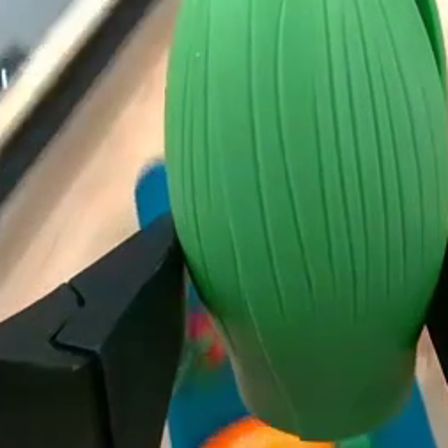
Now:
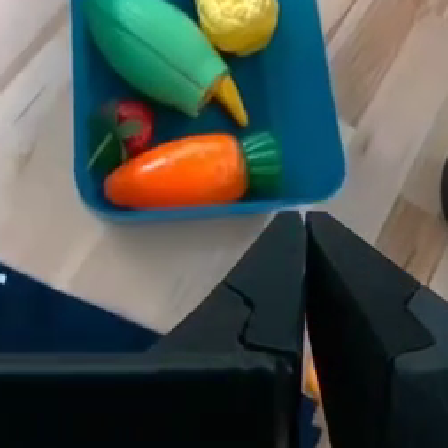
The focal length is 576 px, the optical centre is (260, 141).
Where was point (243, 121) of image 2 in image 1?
hidden
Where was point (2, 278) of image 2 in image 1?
out of view
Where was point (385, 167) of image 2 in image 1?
out of view
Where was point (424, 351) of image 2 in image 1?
on the gripper
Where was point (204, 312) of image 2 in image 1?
on the gripper
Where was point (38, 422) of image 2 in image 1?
on the gripper
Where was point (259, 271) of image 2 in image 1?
on the gripper
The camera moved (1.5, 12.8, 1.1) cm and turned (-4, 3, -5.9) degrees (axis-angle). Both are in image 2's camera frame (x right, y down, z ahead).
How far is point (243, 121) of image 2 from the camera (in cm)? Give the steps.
Match in image 1: hidden, so can't triangulate
Depth by eye ~ 33.2 cm
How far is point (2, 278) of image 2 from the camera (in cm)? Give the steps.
Match in image 1: out of view, so can't triangulate
Depth by eye ~ 27.7 cm
